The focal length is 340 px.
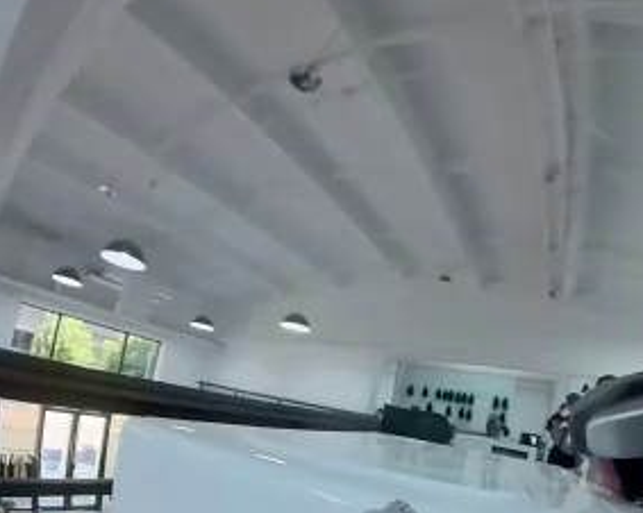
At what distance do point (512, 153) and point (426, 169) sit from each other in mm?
903

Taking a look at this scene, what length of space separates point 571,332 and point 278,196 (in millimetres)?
4940

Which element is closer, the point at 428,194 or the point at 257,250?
the point at 428,194

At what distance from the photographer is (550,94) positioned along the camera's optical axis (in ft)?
7.380

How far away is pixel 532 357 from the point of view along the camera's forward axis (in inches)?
183.17

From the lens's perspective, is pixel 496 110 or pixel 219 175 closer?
pixel 496 110

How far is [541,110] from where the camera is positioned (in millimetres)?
2397

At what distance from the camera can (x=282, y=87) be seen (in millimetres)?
3350

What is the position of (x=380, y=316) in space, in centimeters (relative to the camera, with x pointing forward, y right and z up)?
(618.7, 106.2, -107.0)

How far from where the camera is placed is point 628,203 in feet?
9.265

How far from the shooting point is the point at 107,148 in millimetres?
4501

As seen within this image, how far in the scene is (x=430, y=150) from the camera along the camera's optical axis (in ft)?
11.397

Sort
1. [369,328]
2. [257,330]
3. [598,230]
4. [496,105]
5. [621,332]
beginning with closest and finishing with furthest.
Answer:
[496,105], [598,230], [621,332], [369,328], [257,330]

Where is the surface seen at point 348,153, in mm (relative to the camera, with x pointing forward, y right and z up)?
(3923, 275, 1140)

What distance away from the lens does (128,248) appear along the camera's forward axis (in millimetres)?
4092

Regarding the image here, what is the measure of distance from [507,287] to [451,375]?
6.356 feet

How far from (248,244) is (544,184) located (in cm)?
462.1

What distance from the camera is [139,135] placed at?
4.352m

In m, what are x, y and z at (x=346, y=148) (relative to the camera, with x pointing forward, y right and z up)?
(3.877, 0.246, 1.175)

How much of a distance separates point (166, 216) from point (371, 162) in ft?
11.648

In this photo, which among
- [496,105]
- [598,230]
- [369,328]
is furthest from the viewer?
[369,328]

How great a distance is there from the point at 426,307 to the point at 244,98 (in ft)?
13.909

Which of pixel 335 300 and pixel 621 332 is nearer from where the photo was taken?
pixel 621 332
